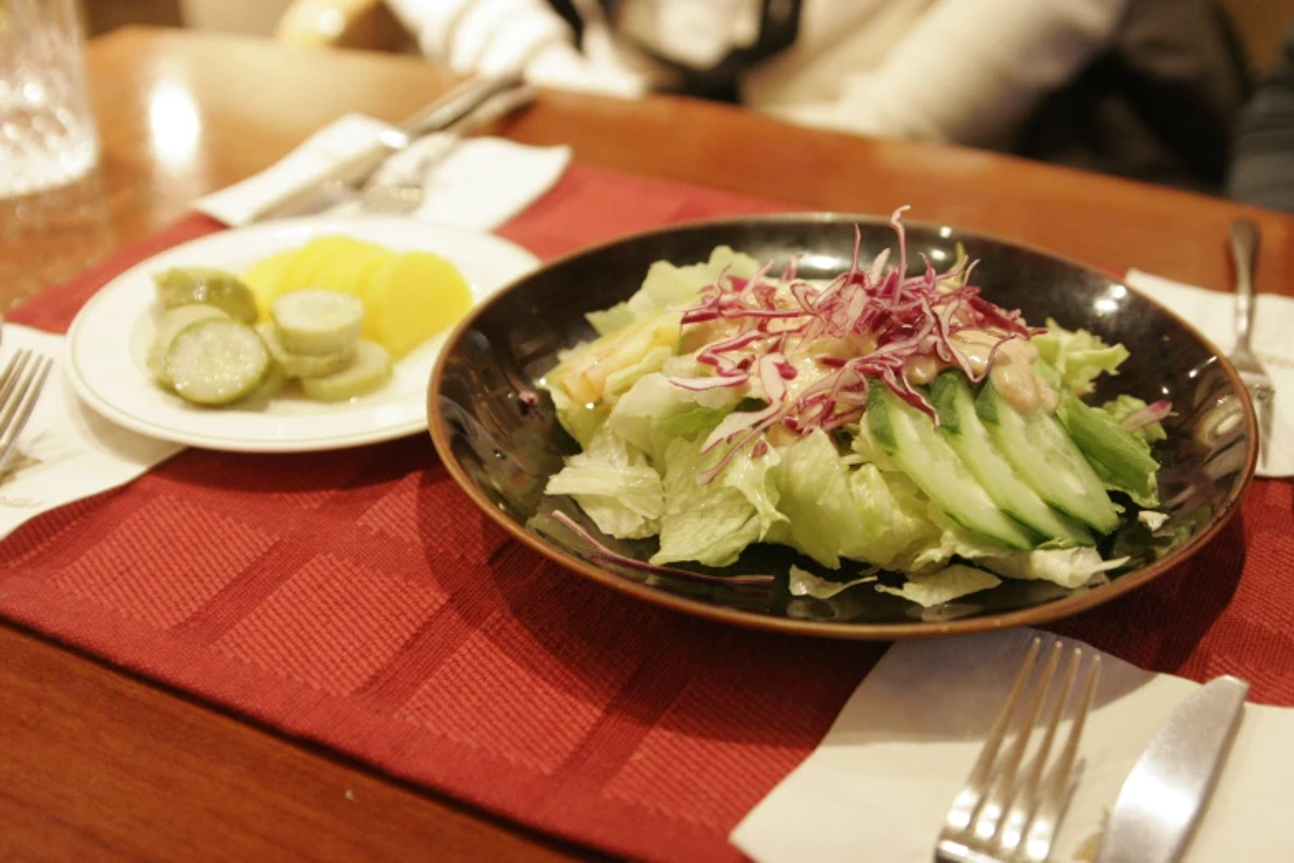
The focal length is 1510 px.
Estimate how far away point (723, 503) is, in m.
0.423
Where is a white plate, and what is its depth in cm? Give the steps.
Location: (290, 415)
Edges: (71, 382), (537, 263)
Apparent size = sqrt((537 - 71)^2 + (382 - 263)^2) = 481 px
True size: about 15.8 cm
Depth = focal length * true size / apparent size = 1510 * 15.8 / 481 = 49.6 cm
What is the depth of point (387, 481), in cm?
47.0
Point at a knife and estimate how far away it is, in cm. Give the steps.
Location: (395, 143)
Edges: (243, 222), (518, 76)
Apparent size = sqrt((518 - 243)^2 + (222 - 76)^2) = 311 px
True size: about 14.0 cm
Depth = focal length * true size / apparent size = 1510 * 14.0 / 311 = 68.0 cm
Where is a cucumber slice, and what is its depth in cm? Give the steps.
Location: (995, 463)
Edges: (931, 384), (1070, 544)
Apparent size = sqrt((1070 - 931)^2 + (544 - 384)^2) = 212 px
True size: about 5.8 cm
Depth = focal length * true size / apparent size = 1510 * 5.8 / 212 = 41.3 cm
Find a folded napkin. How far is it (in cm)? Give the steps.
Location: (443, 174)
Edges: (195, 204), (566, 167)
Apparent size = sqrt((566 - 195)^2 + (204 - 167)^2) = 373 px
True size: about 16.4 cm
Depth = focal length * true size / apparent size = 1510 * 16.4 / 373 = 66.4 cm
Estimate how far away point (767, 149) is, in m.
0.693
